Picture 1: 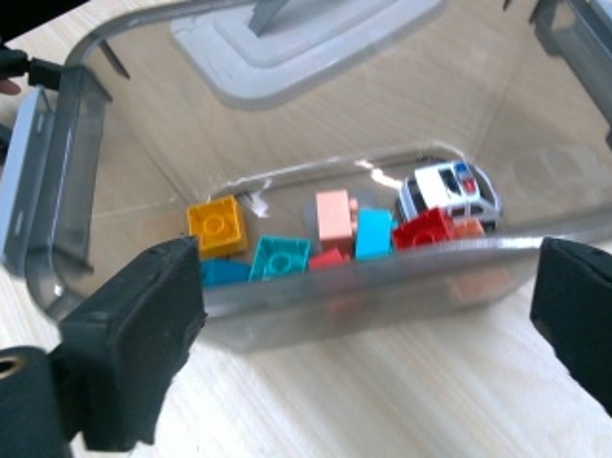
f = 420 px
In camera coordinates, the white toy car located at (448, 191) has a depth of 9.4 inches.
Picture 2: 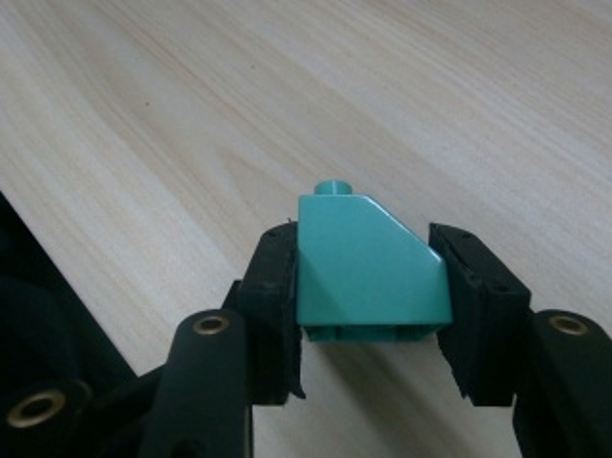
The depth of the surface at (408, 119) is 5.4 inches.
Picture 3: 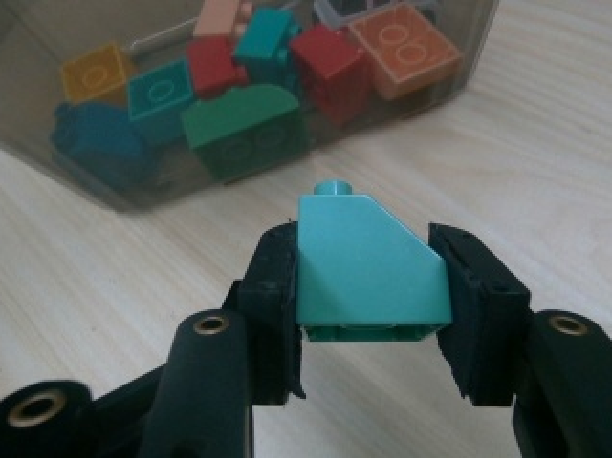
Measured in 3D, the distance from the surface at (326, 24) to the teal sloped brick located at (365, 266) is 3.5 inches.
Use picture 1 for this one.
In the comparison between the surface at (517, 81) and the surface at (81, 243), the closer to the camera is the surface at (81, 243).
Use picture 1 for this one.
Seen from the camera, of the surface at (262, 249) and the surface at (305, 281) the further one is the surface at (262, 249).
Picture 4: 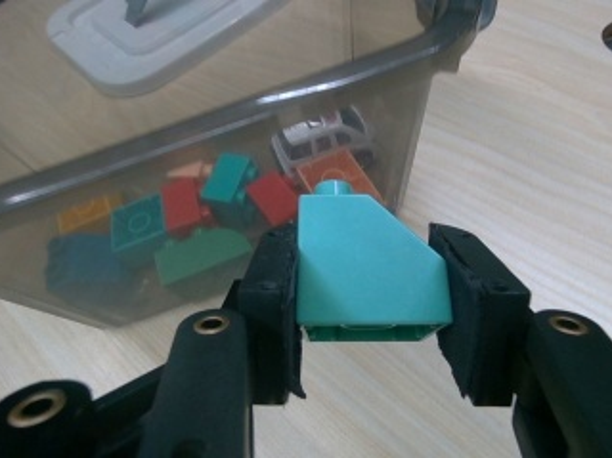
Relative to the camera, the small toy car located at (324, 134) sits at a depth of 5.8 inches.
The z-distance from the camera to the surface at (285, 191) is 6.8 inches.
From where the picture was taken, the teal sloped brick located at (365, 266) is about 3.6 inches away.
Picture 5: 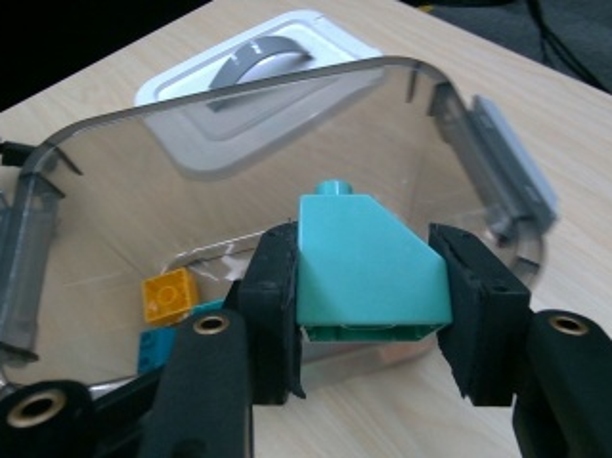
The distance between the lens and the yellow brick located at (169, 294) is 11.8 inches.
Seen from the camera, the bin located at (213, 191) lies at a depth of 12.0 inches.
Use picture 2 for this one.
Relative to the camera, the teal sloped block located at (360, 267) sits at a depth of 3.5 inches.
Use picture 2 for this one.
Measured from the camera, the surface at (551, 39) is 5.5 inches away.
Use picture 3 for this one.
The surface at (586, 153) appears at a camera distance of 6.8 inches.
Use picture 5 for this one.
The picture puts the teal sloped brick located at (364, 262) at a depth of 3.6 inches.
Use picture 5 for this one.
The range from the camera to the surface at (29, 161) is 9.1 inches.
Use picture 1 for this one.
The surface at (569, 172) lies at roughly 8.0 inches from the camera.
